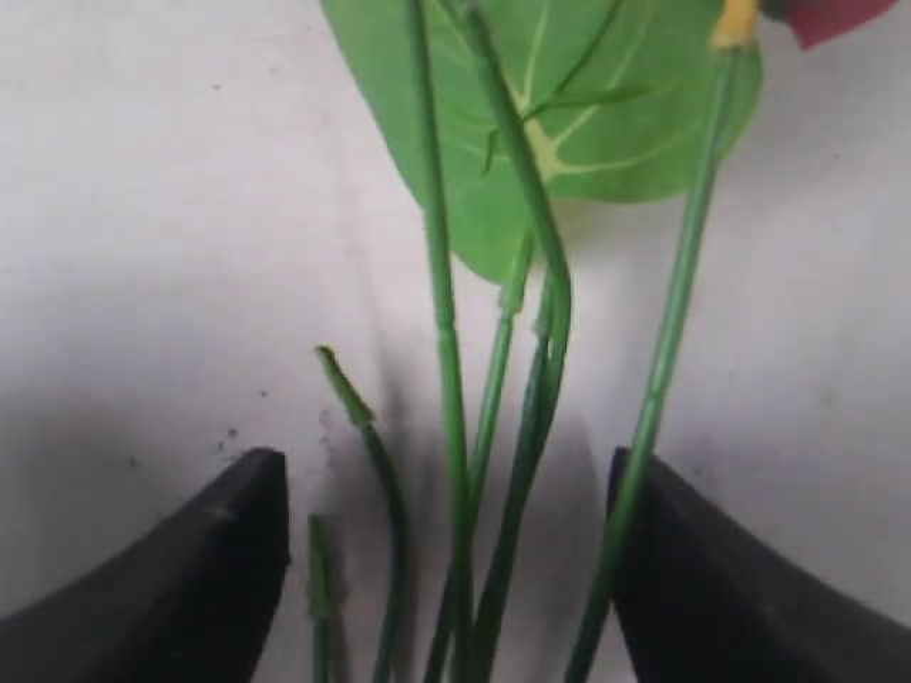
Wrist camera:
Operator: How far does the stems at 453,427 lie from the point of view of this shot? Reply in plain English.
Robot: The stems at 453,427 sit 14.0 cm from the camera.
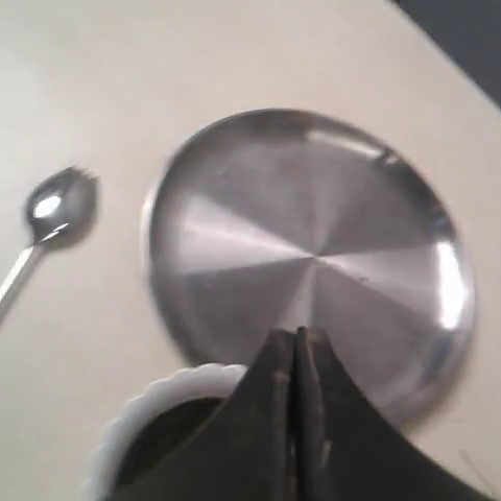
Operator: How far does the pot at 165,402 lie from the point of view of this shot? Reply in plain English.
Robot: The pot sits 26.7 cm from the camera.
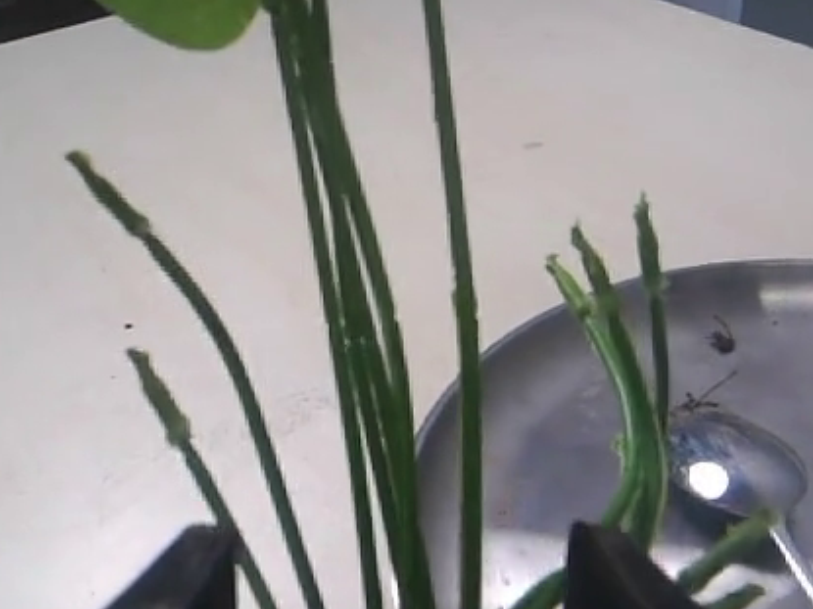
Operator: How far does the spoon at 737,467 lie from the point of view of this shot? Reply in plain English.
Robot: The spoon at 737,467 sits 29.8 cm from the camera.
